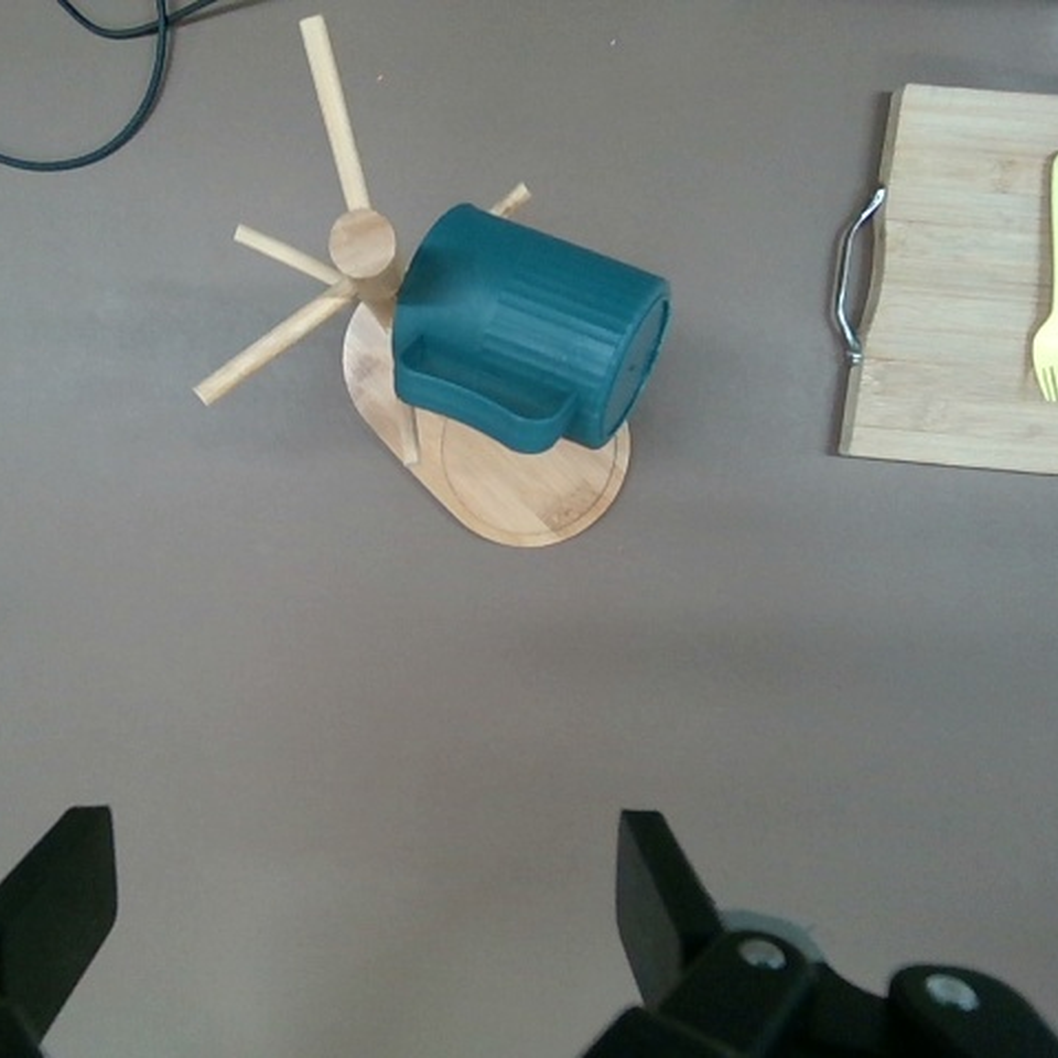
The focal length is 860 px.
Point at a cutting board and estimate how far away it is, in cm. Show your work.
Location: (944, 391)
Endpoints: (977, 466), (1007, 94)
Apparent span = √((1007 - 977)² + (466 - 94)²) = 373 px
Real span ≈ 23.9 cm
Distance from the camera = focal length × real span / apparent span = 860 × 23.9 / 373 = 55.1 cm
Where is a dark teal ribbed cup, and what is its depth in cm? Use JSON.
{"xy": [527, 336], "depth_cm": 34.1}
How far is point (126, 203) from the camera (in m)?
0.587
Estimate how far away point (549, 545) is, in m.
0.608
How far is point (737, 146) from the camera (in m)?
0.570
